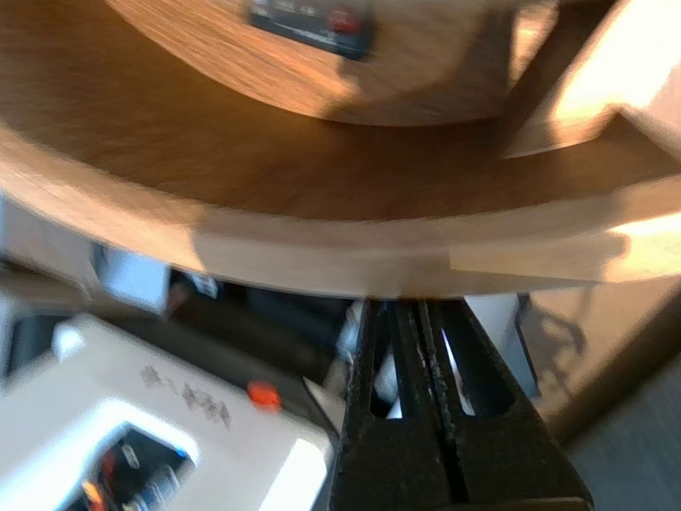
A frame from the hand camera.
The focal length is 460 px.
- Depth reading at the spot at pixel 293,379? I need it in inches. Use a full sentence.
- In this image, the depth of the spot at pixel 293,379 is roughly 15.0 inches.
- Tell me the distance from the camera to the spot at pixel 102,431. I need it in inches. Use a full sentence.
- The image puts the spot at pixel 102,431 at a depth of 10.7 inches.
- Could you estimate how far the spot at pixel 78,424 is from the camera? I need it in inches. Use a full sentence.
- The spot at pixel 78,424 has a depth from the camera of 10.2 inches.
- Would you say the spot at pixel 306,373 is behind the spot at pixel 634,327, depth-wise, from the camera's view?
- no
